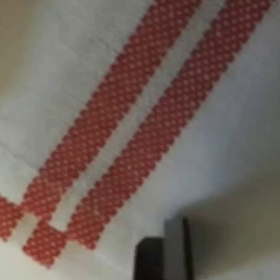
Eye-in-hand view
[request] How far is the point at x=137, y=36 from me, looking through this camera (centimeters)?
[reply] 15.2
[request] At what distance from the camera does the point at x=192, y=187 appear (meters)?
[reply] 0.160
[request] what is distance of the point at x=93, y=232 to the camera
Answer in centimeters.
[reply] 16.8
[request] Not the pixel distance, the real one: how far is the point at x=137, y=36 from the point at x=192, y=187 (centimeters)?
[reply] 4.1
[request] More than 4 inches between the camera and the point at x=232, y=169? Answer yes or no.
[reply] Yes.
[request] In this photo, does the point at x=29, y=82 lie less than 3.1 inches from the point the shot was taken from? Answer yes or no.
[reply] No.
